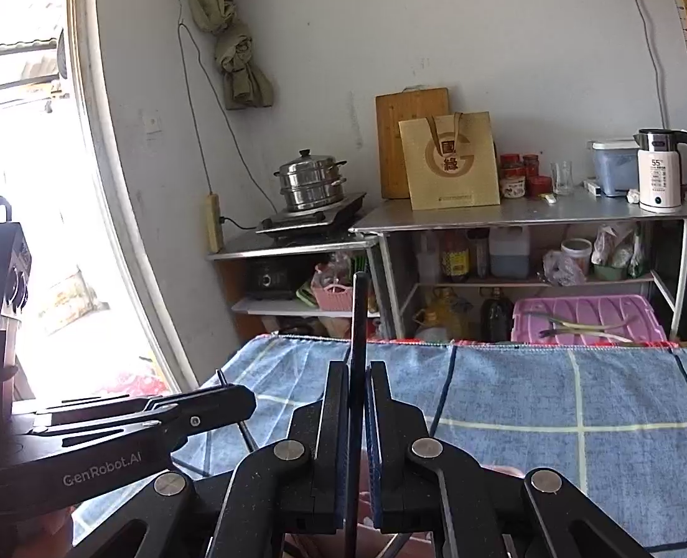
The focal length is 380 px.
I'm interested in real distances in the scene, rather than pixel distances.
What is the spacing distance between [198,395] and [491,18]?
158.8cm

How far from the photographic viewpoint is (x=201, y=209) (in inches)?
58.10

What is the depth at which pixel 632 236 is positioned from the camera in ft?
3.699

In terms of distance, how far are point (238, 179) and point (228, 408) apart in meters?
1.611

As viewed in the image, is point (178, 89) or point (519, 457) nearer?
point (519, 457)

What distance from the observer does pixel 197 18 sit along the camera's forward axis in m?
1.312

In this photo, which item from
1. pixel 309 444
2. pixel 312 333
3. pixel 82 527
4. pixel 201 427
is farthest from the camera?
pixel 312 333

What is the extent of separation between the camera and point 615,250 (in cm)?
117.5

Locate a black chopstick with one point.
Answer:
(358,321)

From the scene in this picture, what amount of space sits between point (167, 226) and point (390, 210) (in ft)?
2.773

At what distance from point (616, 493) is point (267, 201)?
5.902 feet

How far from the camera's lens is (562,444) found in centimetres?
32.9

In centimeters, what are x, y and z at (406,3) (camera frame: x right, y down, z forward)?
(25.2, -113.0, 125.9)

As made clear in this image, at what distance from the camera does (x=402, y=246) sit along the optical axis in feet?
4.673

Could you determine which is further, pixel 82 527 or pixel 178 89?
pixel 178 89

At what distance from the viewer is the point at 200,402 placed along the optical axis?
167 millimetres

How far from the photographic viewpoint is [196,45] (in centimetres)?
135.7

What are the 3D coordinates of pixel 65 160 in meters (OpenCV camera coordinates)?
(-2.546, -1.079, 2.702)
